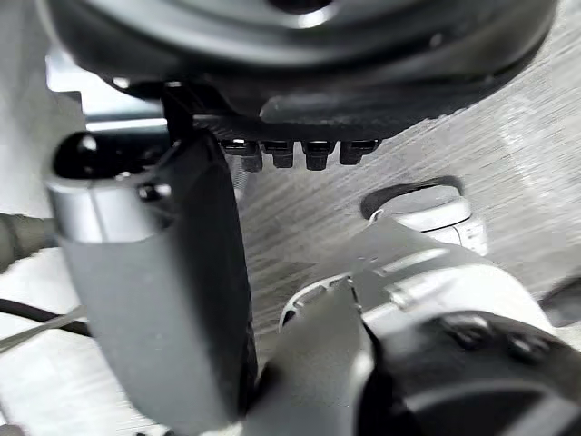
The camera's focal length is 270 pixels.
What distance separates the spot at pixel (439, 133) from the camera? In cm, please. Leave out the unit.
53.2
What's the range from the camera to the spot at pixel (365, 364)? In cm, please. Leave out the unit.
6.3
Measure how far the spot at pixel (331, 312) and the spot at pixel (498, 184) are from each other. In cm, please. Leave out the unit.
58.0
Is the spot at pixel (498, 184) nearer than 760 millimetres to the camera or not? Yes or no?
yes
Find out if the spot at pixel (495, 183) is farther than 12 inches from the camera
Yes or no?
yes
